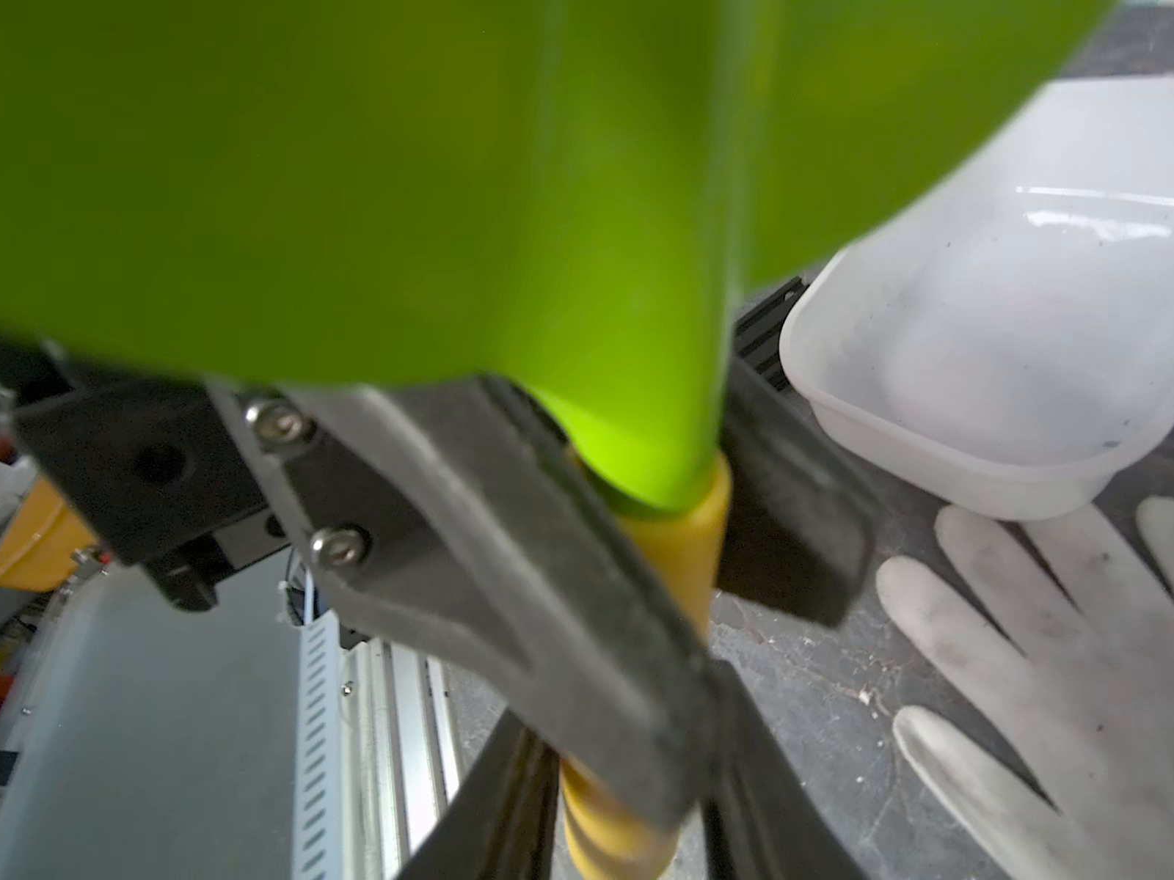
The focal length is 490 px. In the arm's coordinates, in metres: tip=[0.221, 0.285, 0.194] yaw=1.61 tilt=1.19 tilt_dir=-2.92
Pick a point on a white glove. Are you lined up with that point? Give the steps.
White glove: at (1164, 710)
Where the gripper would land, going straight down: (795, 797)
Gap right in the image ≈ 0.143 m
Gap up in the image ≈ 0.020 m
Image right, in the arm's axes = (cos(yaw), sin(yaw)) = (cos(1.61), sin(1.61)) = (-0.039, 0.999)
Image up, in the arm's axes = (-sin(yaw), cos(yaw)) = (-0.999, -0.039)
Move = gap right × image right + gap up × image up = 0.143 × (-0.039, 0.999) + 0.020 × (-0.999, -0.039) = (-0.026, 0.142) m
New position = tip + move = (0.221, 0.285) + (-0.026, 0.142) = (0.195, 0.427) m
Length of the move = √((-0.026)² + 0.142²) = 0.144 m
Lined up (within 0.02 m)? 0.144 ≥ 0.02, so no
